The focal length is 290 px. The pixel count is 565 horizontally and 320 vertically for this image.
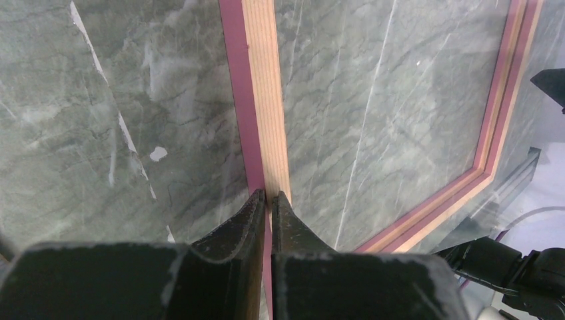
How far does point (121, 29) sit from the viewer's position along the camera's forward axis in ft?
0.346

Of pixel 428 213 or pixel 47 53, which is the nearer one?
pixel 47 53

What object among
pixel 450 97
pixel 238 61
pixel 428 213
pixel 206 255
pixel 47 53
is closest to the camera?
pixel 206 255

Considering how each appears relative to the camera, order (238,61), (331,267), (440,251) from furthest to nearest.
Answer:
(440,251)
(238,61)
(331,267)

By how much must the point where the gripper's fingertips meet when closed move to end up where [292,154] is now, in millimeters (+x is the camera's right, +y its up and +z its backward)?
(13, 22, -26)

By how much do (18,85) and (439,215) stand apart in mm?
344

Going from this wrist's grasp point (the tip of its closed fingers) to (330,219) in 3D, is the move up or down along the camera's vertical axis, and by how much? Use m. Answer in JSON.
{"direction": "down", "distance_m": 0.026}

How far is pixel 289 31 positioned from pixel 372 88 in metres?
0.081

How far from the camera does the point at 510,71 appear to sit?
12.60 inches

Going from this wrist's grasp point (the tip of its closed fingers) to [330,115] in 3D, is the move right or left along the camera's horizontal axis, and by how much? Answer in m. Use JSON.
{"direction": "right", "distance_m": 0.037}

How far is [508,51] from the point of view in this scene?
31.0 cm

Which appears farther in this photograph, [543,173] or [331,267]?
[543,173]

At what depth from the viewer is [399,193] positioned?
0.271 metres

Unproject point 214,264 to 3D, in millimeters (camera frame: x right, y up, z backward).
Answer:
(-10, -15, -41)

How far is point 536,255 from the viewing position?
378 mm

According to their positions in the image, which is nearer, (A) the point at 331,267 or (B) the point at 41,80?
(A) the point at 331,267

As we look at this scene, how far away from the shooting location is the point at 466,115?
306 mm

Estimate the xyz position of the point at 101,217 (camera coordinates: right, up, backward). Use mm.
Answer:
(-77, -24, -122)

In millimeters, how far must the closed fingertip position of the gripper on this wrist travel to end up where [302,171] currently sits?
42

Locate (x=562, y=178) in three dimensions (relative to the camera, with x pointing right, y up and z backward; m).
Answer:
(0.542, -0.032, -0.550)

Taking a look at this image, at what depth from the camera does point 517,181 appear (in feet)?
1.739

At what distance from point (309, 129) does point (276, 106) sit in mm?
48

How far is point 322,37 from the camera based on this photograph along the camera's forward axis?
162mm

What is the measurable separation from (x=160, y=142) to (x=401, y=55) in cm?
17.6

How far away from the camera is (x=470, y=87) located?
29.2 cm

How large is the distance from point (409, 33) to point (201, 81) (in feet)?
0.522

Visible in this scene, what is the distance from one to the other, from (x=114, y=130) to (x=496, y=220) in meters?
0.609
